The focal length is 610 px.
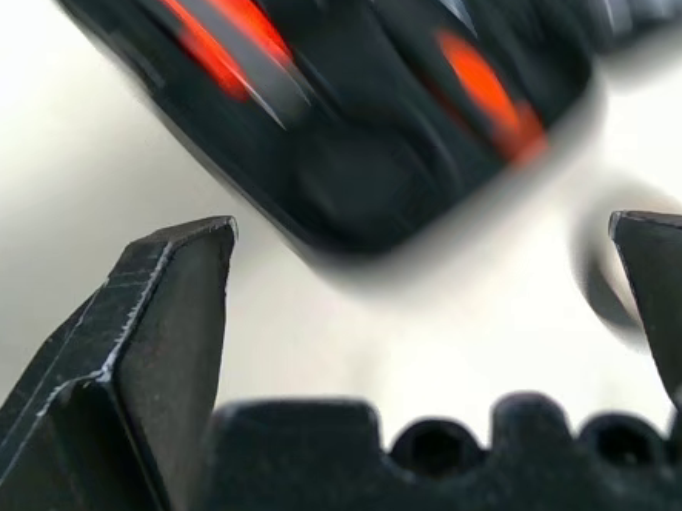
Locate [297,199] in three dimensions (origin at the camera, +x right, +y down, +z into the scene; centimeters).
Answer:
(-1.4, -1.9, 20.1)

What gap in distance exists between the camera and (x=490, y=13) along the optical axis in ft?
0.766

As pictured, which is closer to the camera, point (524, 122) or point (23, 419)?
point (23, 419)

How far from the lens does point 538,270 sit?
222 mm

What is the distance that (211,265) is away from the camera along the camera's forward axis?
0.093 m

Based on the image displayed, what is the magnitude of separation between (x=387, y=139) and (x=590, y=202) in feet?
0.288

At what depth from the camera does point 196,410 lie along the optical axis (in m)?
0.078

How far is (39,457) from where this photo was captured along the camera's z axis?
2.22 inches

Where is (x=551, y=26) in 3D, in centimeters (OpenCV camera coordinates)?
(8.5, -9.3, 23.6)

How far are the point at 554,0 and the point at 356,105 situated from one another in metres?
0.097

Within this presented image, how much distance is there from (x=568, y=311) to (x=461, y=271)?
42mm

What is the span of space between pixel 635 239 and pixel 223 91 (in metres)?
0.155

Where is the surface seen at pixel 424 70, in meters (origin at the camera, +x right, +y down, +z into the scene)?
(0.031, -0.070, 0.224)

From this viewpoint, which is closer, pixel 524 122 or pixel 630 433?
pixel 630 433

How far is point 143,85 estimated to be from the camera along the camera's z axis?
213 mm

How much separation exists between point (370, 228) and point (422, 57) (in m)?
0.073

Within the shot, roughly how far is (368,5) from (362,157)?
6.2 cm

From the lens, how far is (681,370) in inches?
3.26

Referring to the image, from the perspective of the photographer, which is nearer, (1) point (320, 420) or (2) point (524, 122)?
(1) point (320, 420)

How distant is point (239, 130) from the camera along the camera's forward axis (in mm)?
208

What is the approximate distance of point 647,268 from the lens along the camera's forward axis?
9.2cm
